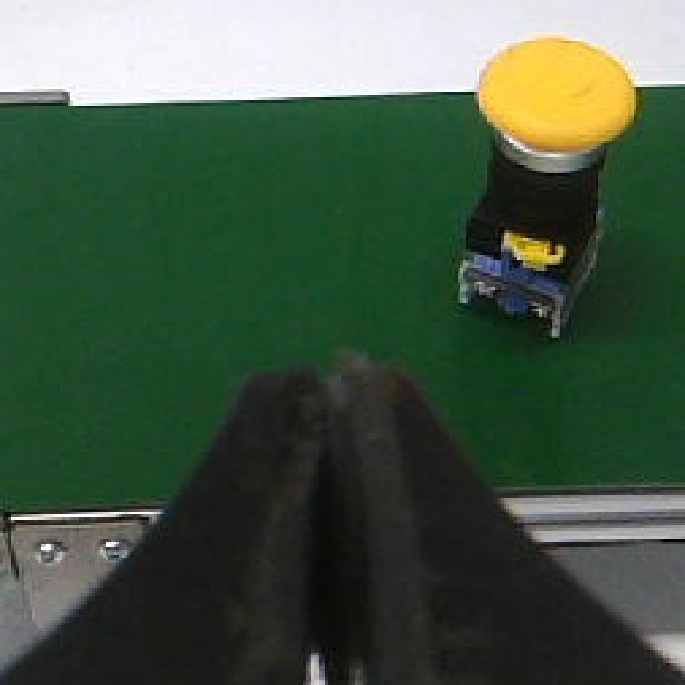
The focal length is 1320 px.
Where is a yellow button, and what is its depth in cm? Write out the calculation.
Location: (556, 93)
Endpoints: (477, 94), (634, 94)
Apparent span = 634 - 477 = 157 px
True span ≈ 3.7 cm
Depth = focal length × true span / apparent span = 1320 × 3.7 / 157 = 31.1 cm
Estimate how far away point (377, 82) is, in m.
0.544
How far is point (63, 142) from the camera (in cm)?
41.8
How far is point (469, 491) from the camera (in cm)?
9.0
